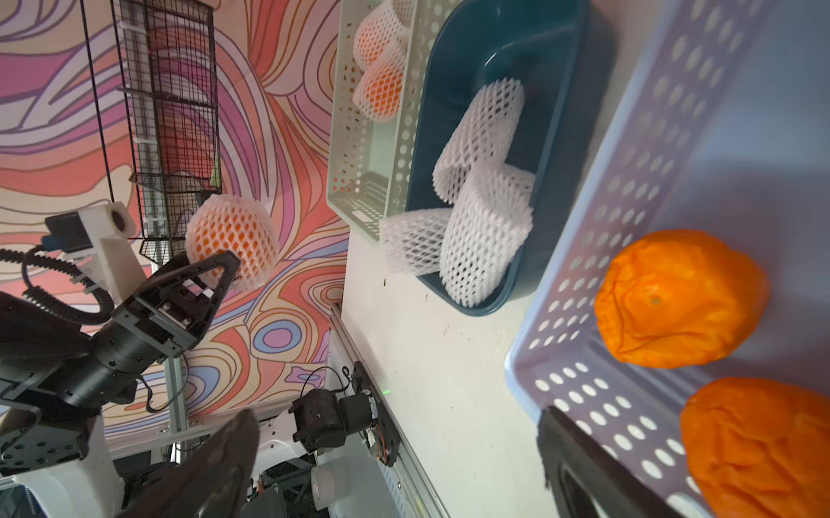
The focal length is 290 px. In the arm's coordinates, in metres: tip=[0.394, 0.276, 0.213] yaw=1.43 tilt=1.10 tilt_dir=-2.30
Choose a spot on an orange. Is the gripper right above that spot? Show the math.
Orange: at (684, 292)
Where the gripper would land: (616, 359)
Offset right in the image ≈ 0.032 m
Offset up in the image ≈ 0.038 m
Image right, in the arm's axes = (cos(yaw), sin(yaw)) = (cos(1.43), sin(1.43)) = (0.140, 0.990)
Image up, in the arm's axes = (-sin(yaw), cos(yaw)) = (-0.990, 0.140)
Move = offset right × image right + offset up × image up = 0.032 × (0.140, 0.990) + 0.038 × (-0.990, 0.140) = (-0.033, 0.037) m
Target = tip + move = (0.394, 0.276) + (-0.033, 0.037) = (0.361, 0.313) m
Length of the move = √((-0.033)² + 0.037²) = 0.050 m
Lined up (within 0.02 m)? 0.050 ≥ 0.02, so no
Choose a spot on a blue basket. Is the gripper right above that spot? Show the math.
Blue basket: at (546, 44)
Where the gripper would land: (616, 359)
Offset right in the image ≈ -0.062 m
Offset up in the image ≈ 0.236 m
Image right, in the arm's axes = (cos(yaw), sin(yaw)) = (cos(1.43), sin(1.43)) = (0.140, 0.990)
Image up, in the arm's axes = (-sin(yaw), cos(yaw)) = (-0.990, 0.140)
Move = offset right × image right + offset up × image up = -0.062 × (0.140, 0.990) + 0.236 × (-0.990, 0.140) = (-0.242, -0.028) m
Target = tip + move = (0.394, 0.276) + (-0.242, -0.028) = (0.152, 0.248) m
Length of the move = √((-0.242)² + (-0.028)²) = 0.244 m
Lined up (within 0.02 m)? 0.244 ≥ 0.02, so no
